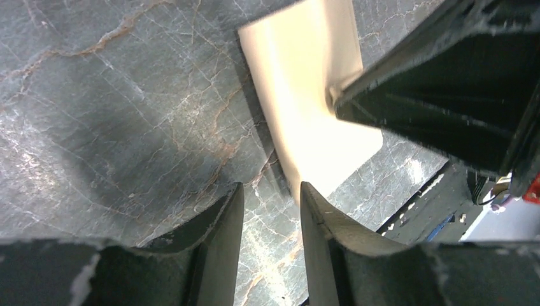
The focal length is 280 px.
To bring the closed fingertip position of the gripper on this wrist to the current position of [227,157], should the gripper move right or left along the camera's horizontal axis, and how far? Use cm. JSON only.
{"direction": "left", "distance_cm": 2.3}

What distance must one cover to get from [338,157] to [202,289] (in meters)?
0.13

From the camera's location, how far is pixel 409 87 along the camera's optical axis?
11.3 centimetres

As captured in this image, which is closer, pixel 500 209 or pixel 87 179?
pixel 87 179

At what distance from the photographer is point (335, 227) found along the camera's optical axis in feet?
0.28

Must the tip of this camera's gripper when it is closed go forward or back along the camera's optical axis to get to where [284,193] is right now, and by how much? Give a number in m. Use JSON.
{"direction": "forward", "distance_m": 0.025}

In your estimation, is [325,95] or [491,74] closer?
[491,74]

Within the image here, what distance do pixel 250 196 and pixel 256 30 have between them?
89 mm

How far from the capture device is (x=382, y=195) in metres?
0.24

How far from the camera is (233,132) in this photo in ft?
0.48

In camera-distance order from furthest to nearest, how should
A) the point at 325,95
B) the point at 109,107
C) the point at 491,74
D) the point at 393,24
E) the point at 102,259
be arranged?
the point at 393,24 → the point at 325,95 → the point at 109,107 → the point at 491,74 → the point at 102,259

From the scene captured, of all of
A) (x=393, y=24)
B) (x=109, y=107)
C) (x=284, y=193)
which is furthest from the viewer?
(x=393, y=24)

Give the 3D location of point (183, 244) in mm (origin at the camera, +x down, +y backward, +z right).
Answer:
(23, -71, -23)

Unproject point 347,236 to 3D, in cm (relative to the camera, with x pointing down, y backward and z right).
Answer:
(2.3, -7.7, 2.0)

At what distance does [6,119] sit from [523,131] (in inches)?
6.95

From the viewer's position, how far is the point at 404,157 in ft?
0.80

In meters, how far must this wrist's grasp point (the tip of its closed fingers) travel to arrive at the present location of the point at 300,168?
0.02

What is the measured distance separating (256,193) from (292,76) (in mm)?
70

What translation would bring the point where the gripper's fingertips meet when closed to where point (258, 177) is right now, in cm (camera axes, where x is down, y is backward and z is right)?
(-0.5, -1.2, -0.7)

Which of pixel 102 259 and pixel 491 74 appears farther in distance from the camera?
pixel 491 74

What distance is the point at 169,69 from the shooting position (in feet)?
0.40

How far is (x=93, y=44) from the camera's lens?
106 millimetres

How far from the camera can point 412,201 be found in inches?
10.58

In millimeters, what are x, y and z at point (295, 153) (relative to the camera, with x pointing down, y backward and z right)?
(0, -152, 12)

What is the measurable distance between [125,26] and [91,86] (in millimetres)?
28

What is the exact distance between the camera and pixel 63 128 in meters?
0.11
